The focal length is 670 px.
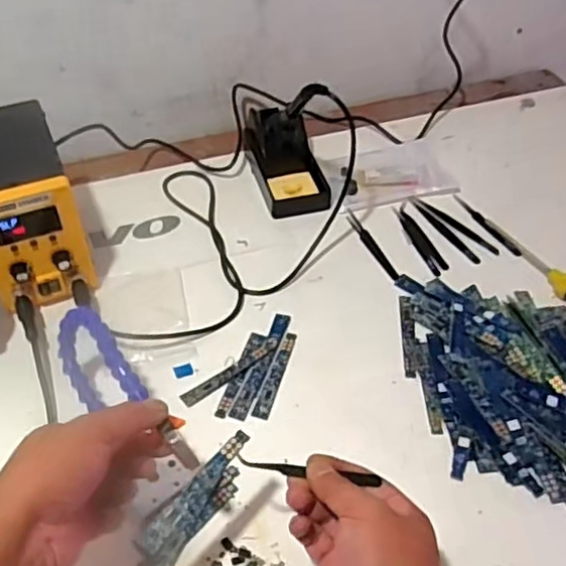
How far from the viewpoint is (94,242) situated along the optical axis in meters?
0.734

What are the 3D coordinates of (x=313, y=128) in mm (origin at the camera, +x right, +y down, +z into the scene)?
(39, -202, 902)

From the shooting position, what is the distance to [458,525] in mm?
510

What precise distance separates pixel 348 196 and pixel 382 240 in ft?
0.246

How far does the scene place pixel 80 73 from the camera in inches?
30.89

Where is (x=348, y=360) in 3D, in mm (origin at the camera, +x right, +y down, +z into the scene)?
(62, 74, 627)

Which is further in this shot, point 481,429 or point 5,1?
point 5,1

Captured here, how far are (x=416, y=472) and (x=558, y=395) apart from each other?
0.146 metres

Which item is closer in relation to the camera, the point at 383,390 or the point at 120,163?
the point at 383,390

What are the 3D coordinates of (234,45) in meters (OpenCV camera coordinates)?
(-0.062, -0.293, 0.851)

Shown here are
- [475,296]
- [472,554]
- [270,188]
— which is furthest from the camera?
[270,188]

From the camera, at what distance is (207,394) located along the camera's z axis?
0.591 meters

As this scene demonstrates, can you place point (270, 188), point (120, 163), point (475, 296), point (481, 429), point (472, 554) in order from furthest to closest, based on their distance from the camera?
point (120, 163), point (270, 188), point (475, 296), point (481, 429), point (472, 554)

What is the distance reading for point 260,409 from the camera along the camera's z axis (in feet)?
1.907

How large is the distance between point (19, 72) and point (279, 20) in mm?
318

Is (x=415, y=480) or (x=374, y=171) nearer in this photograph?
(x=415, y=480)

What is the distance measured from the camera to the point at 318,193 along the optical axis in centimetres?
76.3

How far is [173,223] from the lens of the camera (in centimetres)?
75.4

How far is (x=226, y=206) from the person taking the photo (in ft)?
2.509

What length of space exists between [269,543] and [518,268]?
0.387 meters

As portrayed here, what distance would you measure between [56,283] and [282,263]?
0.230m

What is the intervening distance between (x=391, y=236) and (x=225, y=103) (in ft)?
1.000

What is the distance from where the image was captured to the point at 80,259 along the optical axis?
0.641 metres
